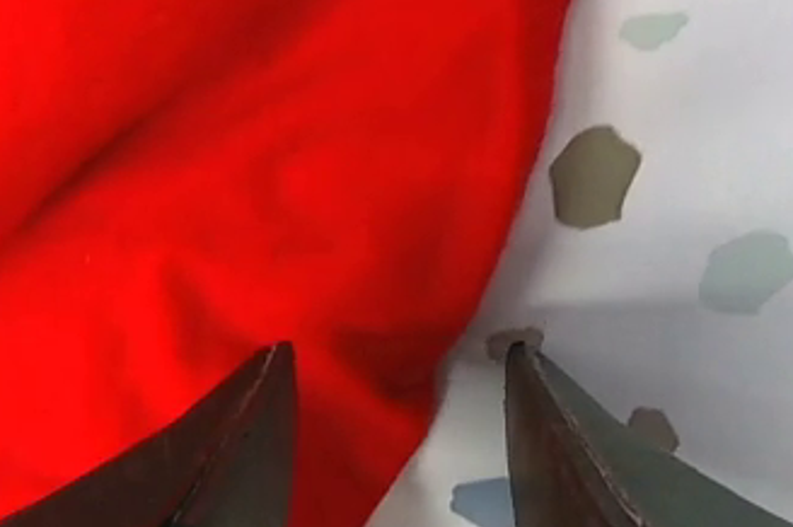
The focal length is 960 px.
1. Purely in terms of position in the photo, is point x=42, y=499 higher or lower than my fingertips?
lower
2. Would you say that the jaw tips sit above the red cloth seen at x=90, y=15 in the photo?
no
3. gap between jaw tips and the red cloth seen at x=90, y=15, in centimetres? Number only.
7.2
